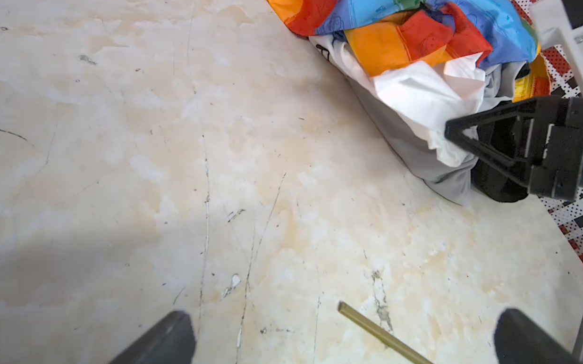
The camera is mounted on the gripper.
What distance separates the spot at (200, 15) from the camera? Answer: 33.4cm
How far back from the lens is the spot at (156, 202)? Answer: 23.1cm
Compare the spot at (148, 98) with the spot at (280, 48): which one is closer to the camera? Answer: the spot at (148, 98)
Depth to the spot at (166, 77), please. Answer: 28.0cm
